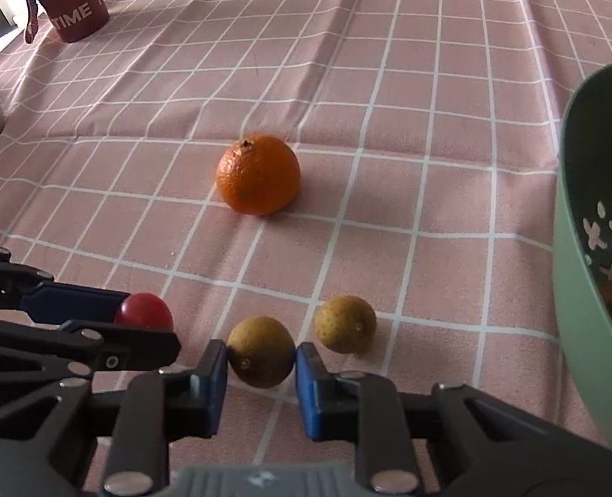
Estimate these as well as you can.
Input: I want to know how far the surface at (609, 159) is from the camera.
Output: 17.7 cm.
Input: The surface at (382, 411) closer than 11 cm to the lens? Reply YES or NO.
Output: YES.
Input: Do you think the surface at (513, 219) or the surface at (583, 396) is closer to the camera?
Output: The surface at (583, 396).
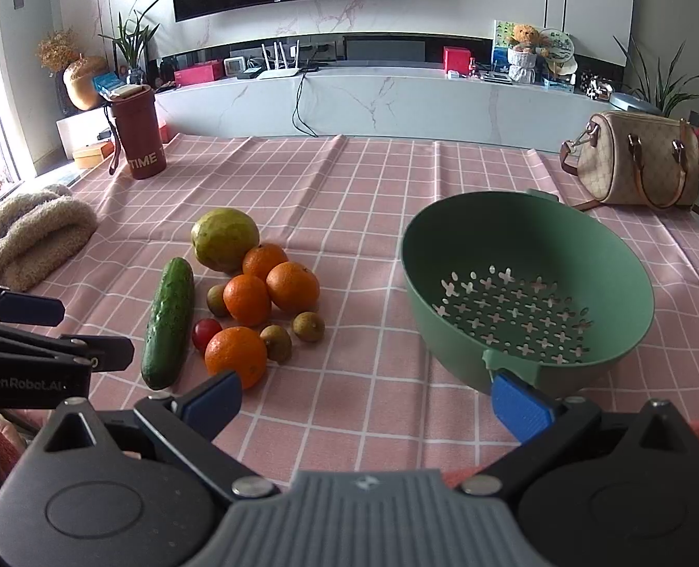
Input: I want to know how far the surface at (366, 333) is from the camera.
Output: 31.4 cm.
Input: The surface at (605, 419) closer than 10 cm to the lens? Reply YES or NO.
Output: YES.
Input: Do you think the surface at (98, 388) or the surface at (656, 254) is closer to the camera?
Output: The surface at (98, 388).
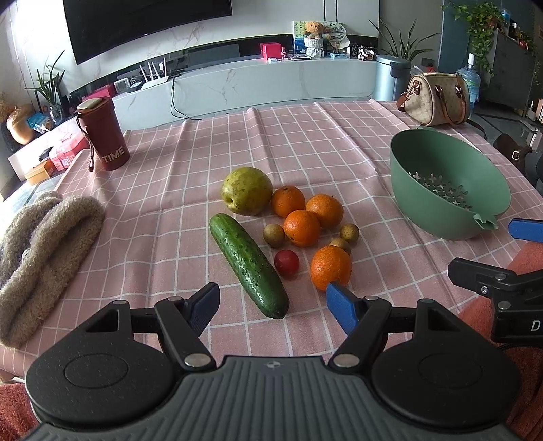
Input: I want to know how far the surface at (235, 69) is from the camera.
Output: 143.6 cm.
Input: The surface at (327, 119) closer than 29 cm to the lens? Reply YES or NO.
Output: NO.
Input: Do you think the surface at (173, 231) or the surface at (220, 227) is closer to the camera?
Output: The surface at (220, 227).
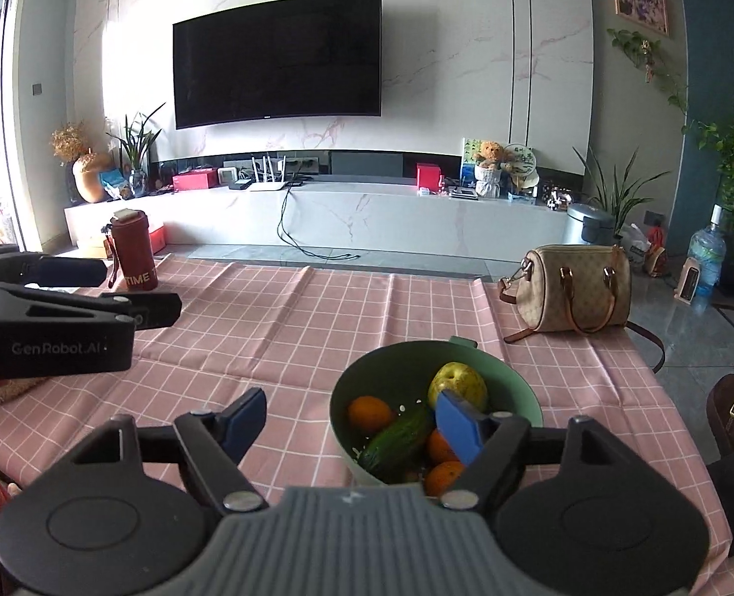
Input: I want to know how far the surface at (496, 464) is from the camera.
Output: 6.8 cm.
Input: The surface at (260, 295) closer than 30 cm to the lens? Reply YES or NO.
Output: NO.
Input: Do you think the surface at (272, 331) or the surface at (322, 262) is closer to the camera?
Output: The surface at (272, 331).
